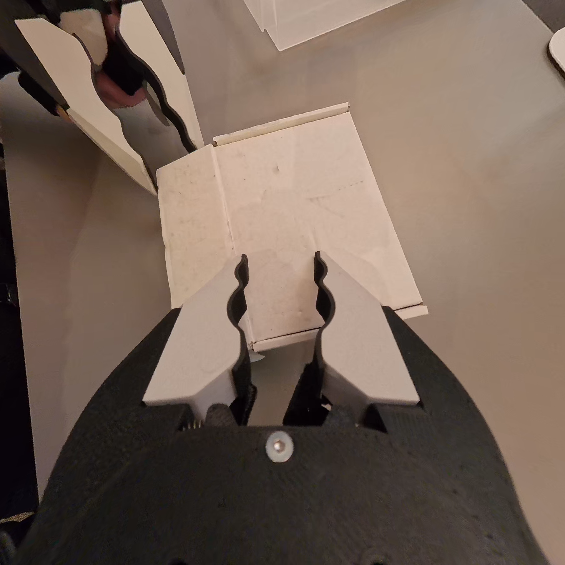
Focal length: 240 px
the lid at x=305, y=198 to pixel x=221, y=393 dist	13.2 cm
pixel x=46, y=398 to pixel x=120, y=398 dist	20.7 cm
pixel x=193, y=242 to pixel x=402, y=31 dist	32.0 cm
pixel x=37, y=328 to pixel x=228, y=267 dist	21.0 cm
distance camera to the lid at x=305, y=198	16.0 cm
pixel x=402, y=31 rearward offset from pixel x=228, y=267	13.5 cm
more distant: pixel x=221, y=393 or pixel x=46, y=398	pixel x=46, y=398
